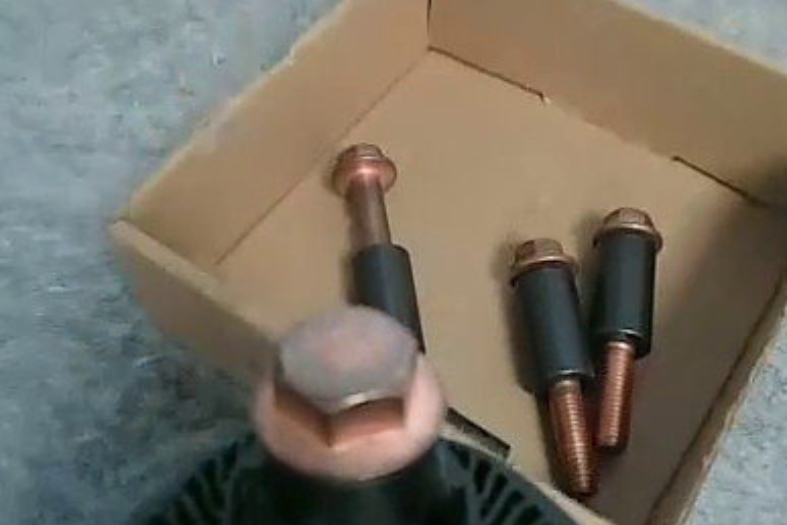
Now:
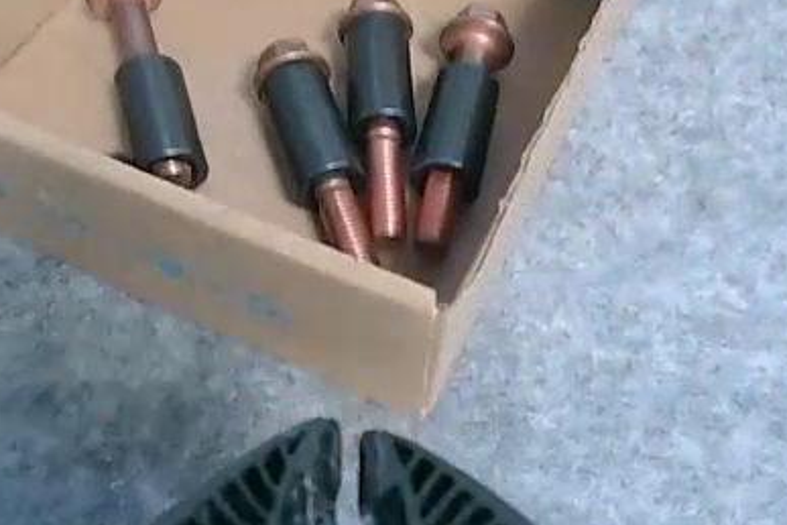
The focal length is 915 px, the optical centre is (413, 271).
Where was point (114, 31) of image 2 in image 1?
[353, 211]
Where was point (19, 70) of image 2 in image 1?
[267, 236]
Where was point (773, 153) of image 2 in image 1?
out of view
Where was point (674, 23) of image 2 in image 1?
out of view
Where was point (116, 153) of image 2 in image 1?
hidden
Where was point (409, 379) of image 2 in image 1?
out of view
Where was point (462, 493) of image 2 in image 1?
on the gripper
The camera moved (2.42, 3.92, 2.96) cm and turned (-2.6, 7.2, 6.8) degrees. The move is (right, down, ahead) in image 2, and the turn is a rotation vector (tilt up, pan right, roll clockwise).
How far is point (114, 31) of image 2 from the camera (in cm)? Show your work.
Match in image 1: (353, 211)
Lens distortion: small
Without the rotation = (353, 211) rotated by (2.6, -7.2, -6.8) degrees = (226, 182)
Parallax in y = 182 - 31 = 151 px
Pixels from centre = 182 - 271 = -89 px
Depth = (focal length * move down - pixels from centre * move ahead) / parallax = (915 * 3.92 - (-89) * 2.96) / 151 = (3586.8 - (-263.44)) / 151 = 3850.24 / 151 = 25.5 cm
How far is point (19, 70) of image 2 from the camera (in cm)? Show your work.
Match in image 1: (267, 236)
Lens distortion: small
Without the rotation = (267, 236) rotated by (2.6, -7.2, -6.8) degrees = (140, 218)
Parallax in y = 218 - 70 = 148 px
Pixels from centre = 218 - 271 = -53 px
Depth = (focal length * move down - pixels from centre * move ahead) / parallax = (915 * 3.92 - (-53) * 2.96) / 148 = (3586.8 - (-156.88)) / 148 = 3743.68 / 148 = 25.3 cm
